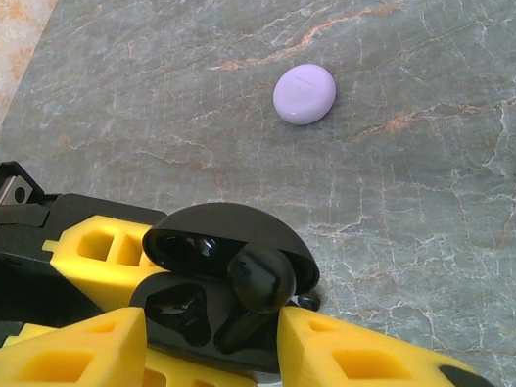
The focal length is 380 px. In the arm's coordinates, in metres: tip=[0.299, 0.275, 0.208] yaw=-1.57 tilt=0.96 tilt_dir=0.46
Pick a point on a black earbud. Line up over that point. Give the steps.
Black earbud: pixel (260, 282)
Spot straight below the gripper: (224, 324)
Offset right in the image ≈ 0.016 m
Offset up in the image ≈ 0.008 m
Image right, in the arm's axes = (cos(yaw), sin(yaw)) = (cos(-1.57), sin(-1.57)) = (0.001, -1.000)
Image up, in the arm's axes = (-sin(yaw), cos(yaw)) = (1.000, 0.001)
Move = offset right × image right + offset up × image up = 0.016 × (0.001, -1.000) + 0.008 × (1.000, 0.001) = (0.008, -0.016) m
New position = tip + move = (0.299, 0.275) + (0.008, -0.016) = (0.307, 0.259) m
Length of the move = √(0.008² + (-0.016)²) = 0.018 m
Lined up before the move (within 0.02 m)? 0.018 < 0.02, so yes
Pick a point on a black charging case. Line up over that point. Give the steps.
Black charging case: pixel (186, 276)
Spot straight below the gripper: (224, 324)
Offset right in the image ≈ -0.012 m
Offset up in the image ≈ 0.012 m
Image right, in the arm's axes = (cos(yaw), sin(yaw)) = (cos(-1.57), sin(-1.57)) = (0.001, -1.000)
Image up, in the arm's axes = (-sin(yaw), cos(yaw)) = (1.000, 0.001)
Move = offset right × image right + offset up × image up = -0.012 × (0.001, -1.000) + 0.012 × (1.000, 0.001) = (0.012, 0.012) m
New position = tip + move = (0.299, 0.275) + (0.012, 0.012) = (0.311, 0.287) m
Length of the move = √(0.012² + 0.012²) = 0.017 m
Lined up before the move (within 0.02 m)? 0.017 < 0.02, so yes
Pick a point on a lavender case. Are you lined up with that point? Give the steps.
Lavender case: pixel (305, 93)
Spot straight below the gripper: (224, 324)
Offset right in the image ≈ -0.019 m (as if seen from straight overhead; perspective puts the point's pixel right of the landing spot)
Offset up in the image ≈ 0.167 m
Image right, in the arm's axes = (cos(yaw), sin(yaw)) = (cos(-1.57), sin(-1.57)) = (0.001, -1.000)
Image up, in the arm's axes = (-sin(yaw), cos(yaw)) = (1.000, 0.001)
Move = offset right × image right + offset up × image up = -0.019 × (0.001, -1.000) + 0.167 × (1.000, 0.001) = (0.167, 0.019) m
New position = tip + move = (0.299, 0.275) + (0.167, 0.019) = (0.466, 0.294) m
Length of the move = √(0.167² + 0.019²) = 0.168 m
Lined up (within 0.02 m)? 0.168 ≥ 0.02, so no
